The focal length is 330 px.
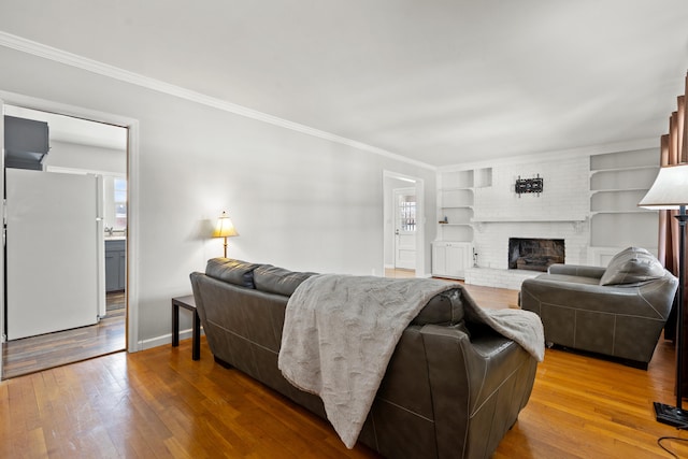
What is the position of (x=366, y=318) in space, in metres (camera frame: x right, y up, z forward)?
(0.09, -0.38, 1.40)

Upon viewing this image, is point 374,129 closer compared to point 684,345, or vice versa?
point 684,345

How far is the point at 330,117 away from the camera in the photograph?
4125mm

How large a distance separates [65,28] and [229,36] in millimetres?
1107

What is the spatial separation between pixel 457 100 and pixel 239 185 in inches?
102

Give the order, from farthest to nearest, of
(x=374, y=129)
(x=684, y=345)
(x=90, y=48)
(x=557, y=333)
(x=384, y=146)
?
(x=384, y=146) > (x=374, y=129) > (x=557, y=333) > (x=90, y=48) > (x=684, y=345)

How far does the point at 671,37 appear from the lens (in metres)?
2.35

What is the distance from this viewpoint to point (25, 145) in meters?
3.36

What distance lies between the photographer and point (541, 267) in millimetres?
6324

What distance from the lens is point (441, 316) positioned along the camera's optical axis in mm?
1327

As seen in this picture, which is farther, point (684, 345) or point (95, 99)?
point (95, 99)

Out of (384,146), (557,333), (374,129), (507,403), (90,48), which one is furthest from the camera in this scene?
(384,146)

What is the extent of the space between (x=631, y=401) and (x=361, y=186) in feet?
13.4

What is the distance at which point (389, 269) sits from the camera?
8.53 m

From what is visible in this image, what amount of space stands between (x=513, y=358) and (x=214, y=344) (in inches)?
85.5

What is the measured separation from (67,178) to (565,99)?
17.6ft

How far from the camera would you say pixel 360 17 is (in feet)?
7.07

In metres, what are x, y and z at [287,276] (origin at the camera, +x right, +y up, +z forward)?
(-0.33, -0.28, 1.96)

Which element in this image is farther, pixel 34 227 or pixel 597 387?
pixel 34 227

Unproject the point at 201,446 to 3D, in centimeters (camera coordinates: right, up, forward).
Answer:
(-74, -112, 171)

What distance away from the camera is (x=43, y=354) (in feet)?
9.59

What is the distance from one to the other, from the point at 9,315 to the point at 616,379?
5386 millimetres

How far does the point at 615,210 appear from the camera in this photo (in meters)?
5.57
